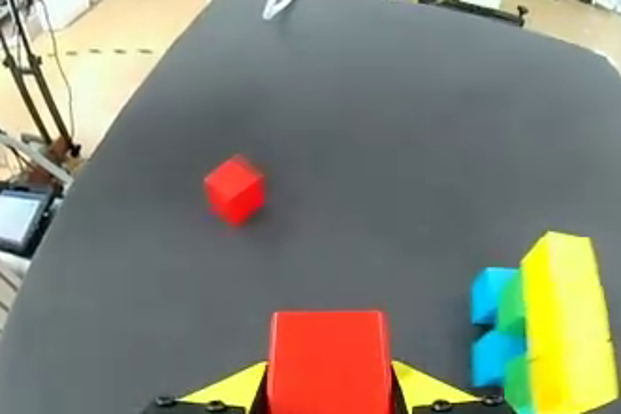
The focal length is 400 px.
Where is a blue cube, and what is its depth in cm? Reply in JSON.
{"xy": [492, 279], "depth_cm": 24.0}
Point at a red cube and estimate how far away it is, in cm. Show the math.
Location: (232, 185)
Edges: (214, 169), (255, 210)
Apparent span = √((255 - 214)² + (210 - 169)²) = 58 px
True span ≈ 4.2 cm
Distance from the camera = focal length · true span / apparent span = 400 · 4.2 / 58 = 29.0 cm
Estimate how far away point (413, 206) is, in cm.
30.3
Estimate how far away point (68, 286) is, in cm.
23.7
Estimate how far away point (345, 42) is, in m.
0.442
